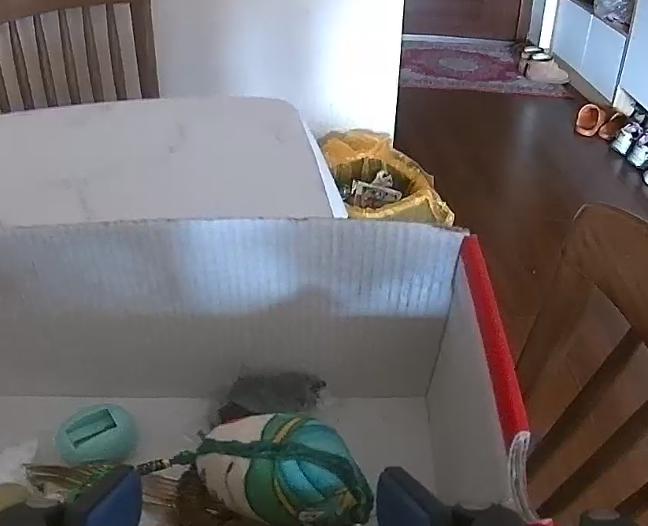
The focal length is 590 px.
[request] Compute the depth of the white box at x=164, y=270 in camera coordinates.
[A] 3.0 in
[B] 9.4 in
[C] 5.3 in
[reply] B
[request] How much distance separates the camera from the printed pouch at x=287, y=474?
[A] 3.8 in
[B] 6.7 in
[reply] B
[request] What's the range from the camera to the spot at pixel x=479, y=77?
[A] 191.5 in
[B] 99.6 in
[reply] B
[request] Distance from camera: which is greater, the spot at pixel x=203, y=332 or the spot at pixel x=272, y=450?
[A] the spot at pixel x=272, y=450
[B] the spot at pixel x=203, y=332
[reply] B
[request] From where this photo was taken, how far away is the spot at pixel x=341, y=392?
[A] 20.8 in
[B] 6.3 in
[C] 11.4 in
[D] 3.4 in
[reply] C
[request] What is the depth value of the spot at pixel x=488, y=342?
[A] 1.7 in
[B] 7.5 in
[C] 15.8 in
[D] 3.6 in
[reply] B
